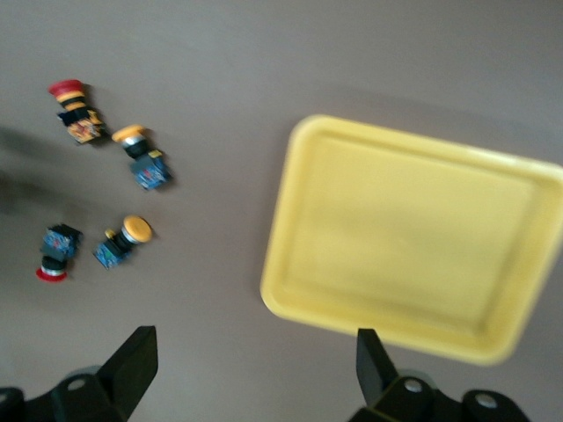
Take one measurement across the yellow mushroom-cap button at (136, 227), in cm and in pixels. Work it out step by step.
True span ≈ 4.2 cm
Opposite edges: (126, 217), (149, 239)
Apparent span = √((149 - 126)² + (239 - 217)²) = 32 px
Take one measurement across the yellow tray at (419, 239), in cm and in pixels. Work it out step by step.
True span ≈ 26.5 cm
Opposite edges: (392, 342), (436, 140)
Apparent span = √((436 - 392)² + (342 - 140)²) = 207 px
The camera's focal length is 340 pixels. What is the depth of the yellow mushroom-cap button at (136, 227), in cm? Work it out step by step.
Depth = focal length × true span / apparent span = 340 × 4.2 / 32 = 44.6 cm
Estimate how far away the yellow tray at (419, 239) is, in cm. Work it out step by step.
Depth = focal length × true span / apparent span = 340 × 26.5 / 207 = 43.5 cm
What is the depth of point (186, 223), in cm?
47.1
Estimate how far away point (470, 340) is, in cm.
45.9
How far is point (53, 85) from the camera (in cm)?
40.3
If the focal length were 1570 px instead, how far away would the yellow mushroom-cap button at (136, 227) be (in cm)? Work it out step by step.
Depth = focal length × true span / apparent span = 1570 × 4.2 / 32 = 206.1 cm
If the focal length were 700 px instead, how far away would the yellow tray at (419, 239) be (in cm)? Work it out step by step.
Depth = focal length × true span / apparent span = 700 × 26.5 / 207 = 89.6 cm
